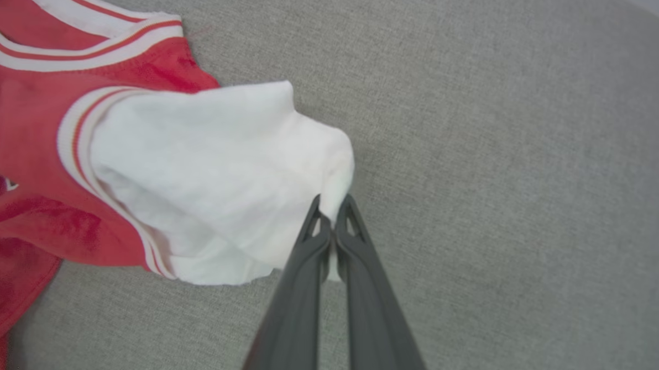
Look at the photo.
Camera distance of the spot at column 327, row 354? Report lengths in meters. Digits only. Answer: 0.148
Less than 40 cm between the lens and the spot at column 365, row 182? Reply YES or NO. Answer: YES.
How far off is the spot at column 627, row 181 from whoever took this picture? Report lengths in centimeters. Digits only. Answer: 16.8
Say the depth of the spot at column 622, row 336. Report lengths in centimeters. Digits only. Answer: 15.8
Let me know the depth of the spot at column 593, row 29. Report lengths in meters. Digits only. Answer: 0.185
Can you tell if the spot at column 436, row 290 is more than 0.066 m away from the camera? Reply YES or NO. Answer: YES.
